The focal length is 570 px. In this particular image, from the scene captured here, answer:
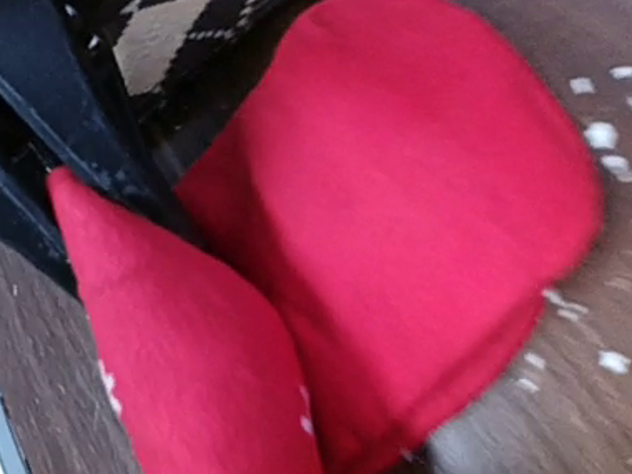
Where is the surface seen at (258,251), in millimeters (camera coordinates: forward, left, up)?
(122, 12, -3)

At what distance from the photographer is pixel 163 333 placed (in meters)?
0.091

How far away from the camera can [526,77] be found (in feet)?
0.354

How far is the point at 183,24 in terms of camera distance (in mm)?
159

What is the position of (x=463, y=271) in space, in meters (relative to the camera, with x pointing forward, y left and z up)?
(0.100, -0.027, -0.006)

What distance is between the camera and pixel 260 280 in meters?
0.120

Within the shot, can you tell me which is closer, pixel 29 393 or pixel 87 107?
pixel 87 107

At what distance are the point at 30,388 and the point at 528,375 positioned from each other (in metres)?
0.152

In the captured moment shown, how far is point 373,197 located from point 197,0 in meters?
0.093

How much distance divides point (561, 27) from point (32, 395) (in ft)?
0.612

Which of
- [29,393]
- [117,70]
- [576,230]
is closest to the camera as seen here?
[576,230]

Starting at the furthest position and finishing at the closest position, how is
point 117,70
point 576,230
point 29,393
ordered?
point 29,393
point 117,70
point 576,230

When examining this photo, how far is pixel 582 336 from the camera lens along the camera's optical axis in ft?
0.321

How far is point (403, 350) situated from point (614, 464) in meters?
0.047

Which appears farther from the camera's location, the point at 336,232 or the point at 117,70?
the point at 117,70

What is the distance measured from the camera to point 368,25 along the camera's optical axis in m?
0.121

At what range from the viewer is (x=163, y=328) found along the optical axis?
0.092 metres

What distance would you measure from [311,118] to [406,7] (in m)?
0.035

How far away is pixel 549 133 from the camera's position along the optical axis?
0.102 meters

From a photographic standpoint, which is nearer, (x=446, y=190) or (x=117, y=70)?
(x=446, y=190)

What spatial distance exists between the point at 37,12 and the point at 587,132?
0.355ft

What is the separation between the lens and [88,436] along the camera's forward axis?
0.149 metres

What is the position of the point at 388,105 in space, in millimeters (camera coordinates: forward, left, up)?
(113, -15, 27)
